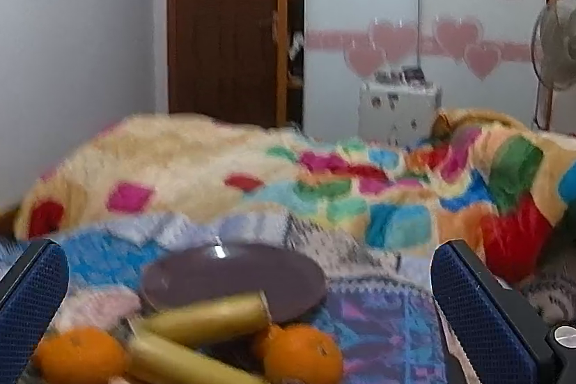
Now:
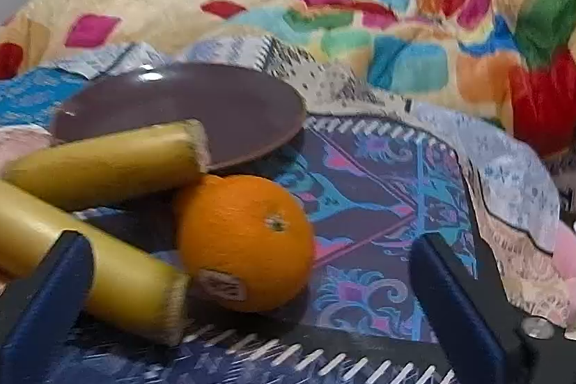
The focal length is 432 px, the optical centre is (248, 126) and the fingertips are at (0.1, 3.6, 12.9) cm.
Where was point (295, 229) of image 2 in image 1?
[333, 354]
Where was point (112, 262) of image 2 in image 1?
[229, 378]
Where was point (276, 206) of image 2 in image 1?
[321, 341]
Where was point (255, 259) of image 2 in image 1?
[314, 371]
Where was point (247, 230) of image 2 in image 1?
[308, 355]
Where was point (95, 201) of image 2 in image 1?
[203, 343]
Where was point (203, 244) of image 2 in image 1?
[283, 364]
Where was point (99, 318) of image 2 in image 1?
out of view
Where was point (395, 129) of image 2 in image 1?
[388, 286]
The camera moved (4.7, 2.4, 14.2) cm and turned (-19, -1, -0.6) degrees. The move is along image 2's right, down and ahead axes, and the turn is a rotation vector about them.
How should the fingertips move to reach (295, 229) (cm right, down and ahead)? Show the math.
In image 1: (333, 354)
Lens distortion: too large to triangulate
Estimated depth ≈ 18.0 cm
Right of the camera = (x - centre x) * depth / focal length = (295 - 248) * 18.0 / 432 = 2.0 cm
Down from the camera = (y - centre y) * depth / focal length = (229 - 126) * 18.0 / 432 = 4.3 cm
Offset = (right, down, depth) - fingertips = (2.0, 4.3, 18.0) - (0.1, 3.6, 12.9) = (1.9, 0.7, 5.1) cm
Between the fingers? no
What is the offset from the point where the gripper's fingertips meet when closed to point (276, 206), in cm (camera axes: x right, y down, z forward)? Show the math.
In image 1: (321, 341)
Lens distortion: too large to triangulate
Estimated depth ≈ 18.4 cm
Right of the camera = (x - centre x) * depth / focal length = (276 - 248) * 18.4 / 432 = 1.2 cm
Down from the camera = (y - centre y) * depth / focal length = (206 - 126) * 18.4 / 432 = 3.4 cm
Offset = (right, down, depth) - fingertips = (1.2, 3.4, 18.4) - (0.1, 3.6, 12.9) = (1.1, -0.2, 5.5) cm
Between the fingers? no
